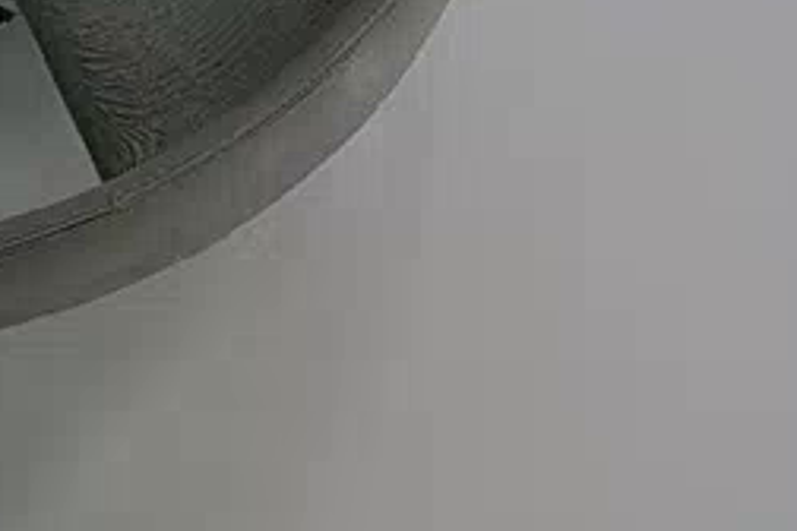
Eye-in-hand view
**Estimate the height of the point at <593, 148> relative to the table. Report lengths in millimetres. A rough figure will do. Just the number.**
0

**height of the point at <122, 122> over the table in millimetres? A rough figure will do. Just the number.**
89

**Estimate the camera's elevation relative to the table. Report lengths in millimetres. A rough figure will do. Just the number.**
218

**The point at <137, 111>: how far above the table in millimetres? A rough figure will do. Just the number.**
89

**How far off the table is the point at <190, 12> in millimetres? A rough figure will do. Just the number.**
89

